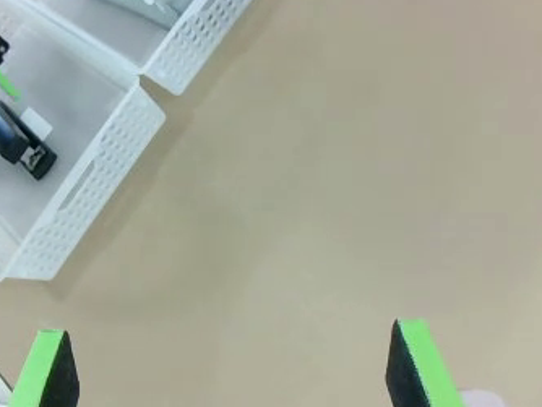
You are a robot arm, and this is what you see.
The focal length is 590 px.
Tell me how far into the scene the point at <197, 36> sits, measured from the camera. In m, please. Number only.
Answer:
0.497
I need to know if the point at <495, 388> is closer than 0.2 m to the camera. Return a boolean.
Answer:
false
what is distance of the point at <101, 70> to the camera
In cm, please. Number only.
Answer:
55.8
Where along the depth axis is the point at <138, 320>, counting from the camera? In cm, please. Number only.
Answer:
49.0
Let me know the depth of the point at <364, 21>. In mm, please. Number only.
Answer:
494
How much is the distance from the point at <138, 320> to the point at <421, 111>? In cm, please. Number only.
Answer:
29.2
